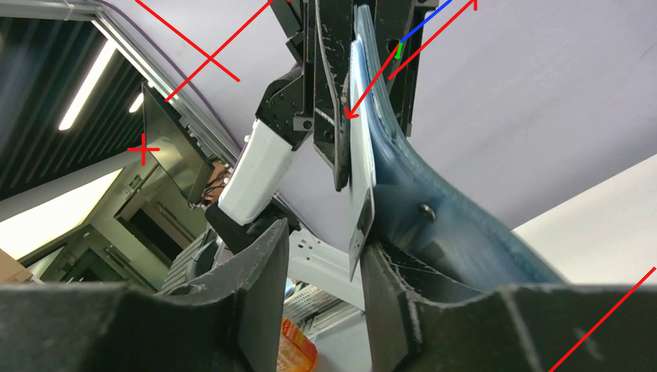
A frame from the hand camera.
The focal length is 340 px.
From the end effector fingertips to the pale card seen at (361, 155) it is 4.8 centimeters.
